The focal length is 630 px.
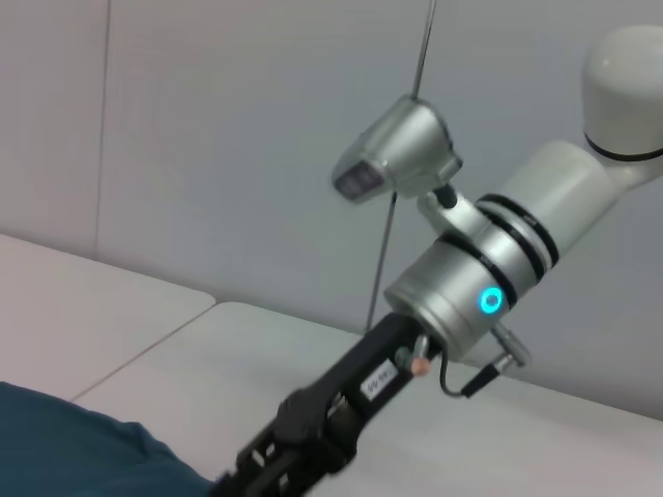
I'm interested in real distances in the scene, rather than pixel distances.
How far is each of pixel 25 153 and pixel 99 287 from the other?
23.2 centimetres

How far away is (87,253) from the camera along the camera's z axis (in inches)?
34.41

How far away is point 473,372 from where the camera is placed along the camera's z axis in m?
0.720

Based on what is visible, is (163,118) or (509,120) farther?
(163,118)

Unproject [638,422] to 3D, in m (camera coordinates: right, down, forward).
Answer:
(0.330, 0.180, 0.671)

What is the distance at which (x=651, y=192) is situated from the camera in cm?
65.8

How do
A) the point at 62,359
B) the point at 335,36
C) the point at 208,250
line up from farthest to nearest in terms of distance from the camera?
the point at 208,250
the point at 335,36
the point at 62,359

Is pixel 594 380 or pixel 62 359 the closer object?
pixel 62 359

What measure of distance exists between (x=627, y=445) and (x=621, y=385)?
4.31 inches

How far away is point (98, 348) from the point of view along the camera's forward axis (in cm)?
63.4

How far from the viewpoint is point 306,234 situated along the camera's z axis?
77.4 centimetres

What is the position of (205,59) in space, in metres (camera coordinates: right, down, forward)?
(-0.142, -0.231, 0.757)

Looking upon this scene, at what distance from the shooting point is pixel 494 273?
1.299ft

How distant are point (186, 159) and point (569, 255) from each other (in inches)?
18.41

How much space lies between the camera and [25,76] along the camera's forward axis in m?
0.831

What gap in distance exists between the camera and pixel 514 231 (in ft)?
1.316

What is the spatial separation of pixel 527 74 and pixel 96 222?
1.879 ft

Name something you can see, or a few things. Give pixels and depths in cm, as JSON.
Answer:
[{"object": "shirt", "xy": [73, 450], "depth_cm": 47.1}]
